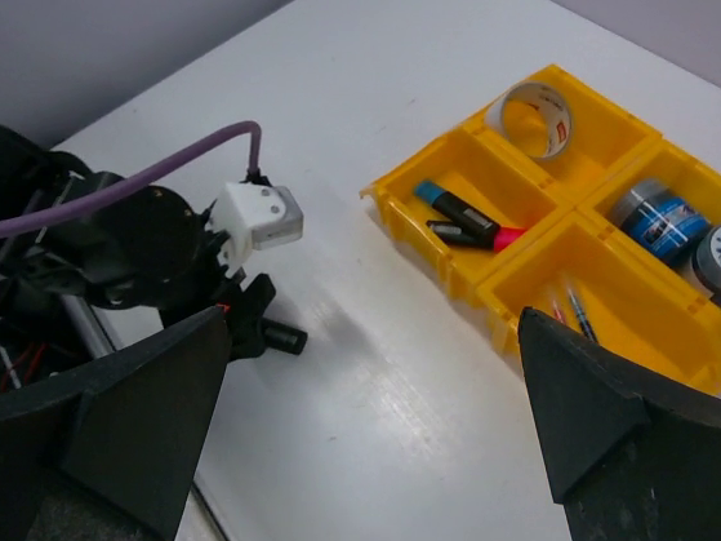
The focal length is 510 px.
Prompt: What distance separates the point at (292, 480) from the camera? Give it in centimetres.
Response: Roughly 44 cm.

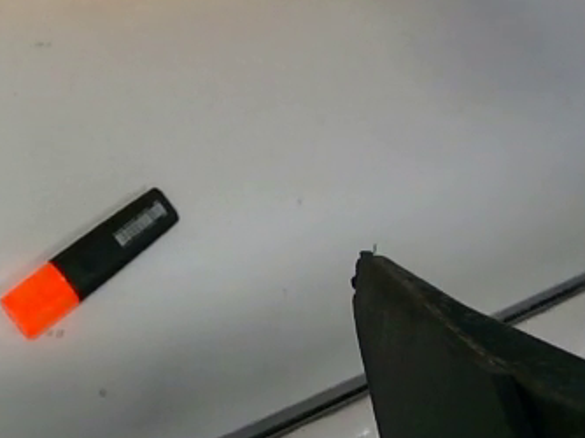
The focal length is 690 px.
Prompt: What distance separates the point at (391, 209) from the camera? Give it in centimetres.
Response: Roughly 45 cm.

